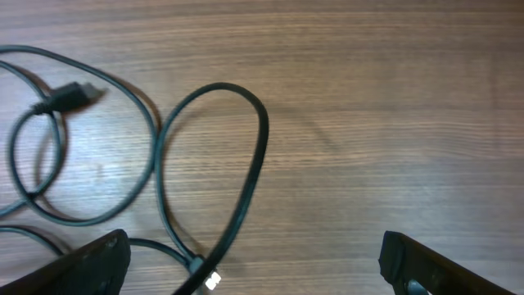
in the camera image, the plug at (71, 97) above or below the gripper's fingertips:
Above.
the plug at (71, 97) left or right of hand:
Left.
